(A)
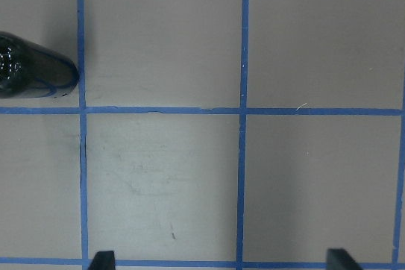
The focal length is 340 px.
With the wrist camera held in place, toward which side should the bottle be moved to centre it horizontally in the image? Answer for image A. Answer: Right.
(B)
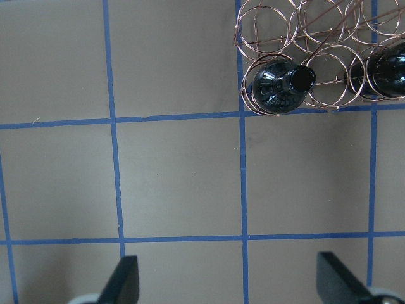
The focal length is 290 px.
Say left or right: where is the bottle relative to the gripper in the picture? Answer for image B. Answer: Right.
